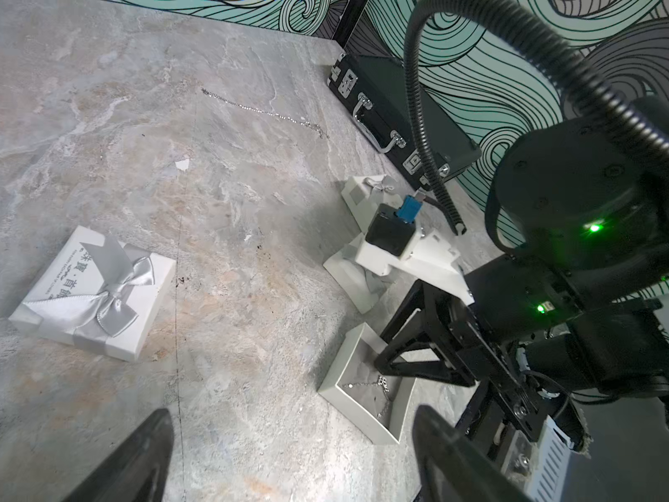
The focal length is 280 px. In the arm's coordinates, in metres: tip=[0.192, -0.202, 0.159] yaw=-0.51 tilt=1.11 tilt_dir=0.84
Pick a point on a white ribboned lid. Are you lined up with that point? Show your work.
White ribboned lid: at (95, 289)
Spot straight below the gripper: (211, 440)
Gap right in the picture ≈ -0.099 m
Gap up in the picture ≈ 0.081 m
Picture right, in the arm's axes = (cos(yaw), sin(yaw)) = (cos(-0.51), sin(-0.51)) = (0.873, -0.488)
Picture up, in the arm's axes = (-sin(yaw), cos(yaw)) = (0.488, 0.873)
Move = gap right * picture right + gap up * picture up = -0.099 * (0.873, -0.488) + 0.081 * (0.488, 0.873) = (-0.047, 0.119) m
Goal = tip + move = (0.192, -0.202) + (-0.047, 0.119) = (0.145, -0.083) m
Distance to move = sqrt((-0.047)^2 + 0.119^2) = 0.128 m
Lined up (within 0.02 m)? 0.128 >= 0.02, so no
